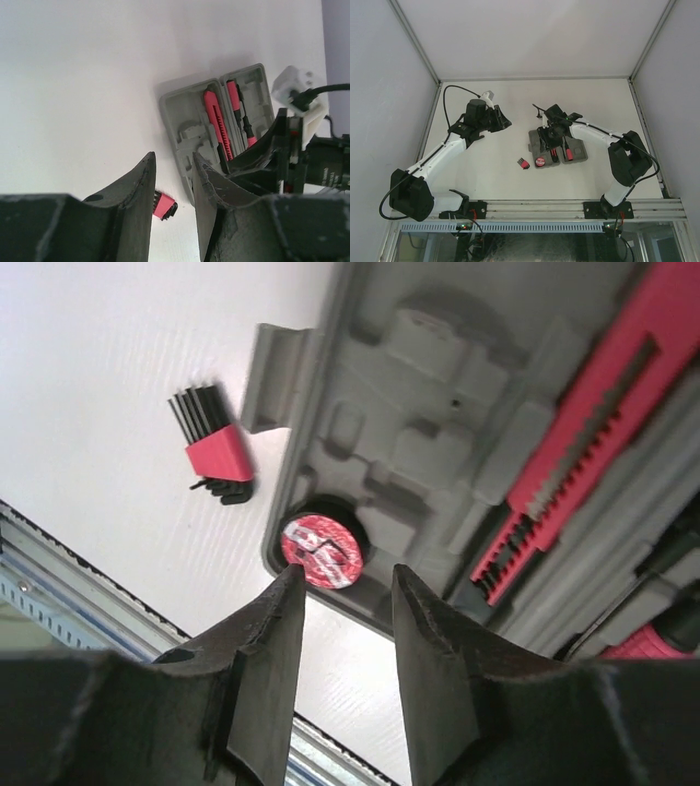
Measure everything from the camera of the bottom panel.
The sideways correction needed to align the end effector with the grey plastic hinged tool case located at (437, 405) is 3.3 cm right.
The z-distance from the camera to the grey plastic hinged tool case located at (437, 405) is 15.8 cm.
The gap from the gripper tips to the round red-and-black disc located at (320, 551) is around 5.1 cm.
